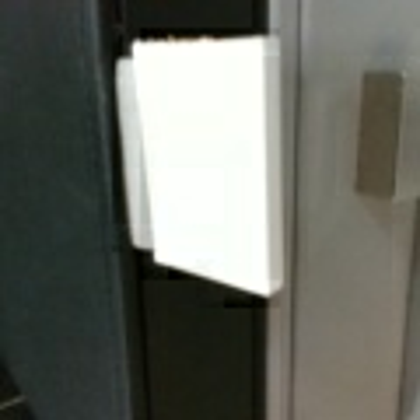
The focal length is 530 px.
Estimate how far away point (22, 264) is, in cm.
18.6
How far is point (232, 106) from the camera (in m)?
0.088
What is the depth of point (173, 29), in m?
0.117
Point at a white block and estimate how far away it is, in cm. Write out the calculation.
Location: (204, 103)
Endpoints: (206, 40), (211, 278)
Span in pixels = √((211 - 206)² + (278 - 40)²) = 238 px
Actual span ≈ 4.3 cm
Distance from the camera = focal length × actual span / span in pixels = 530 × 4.3 / 238 = 9.6 cm
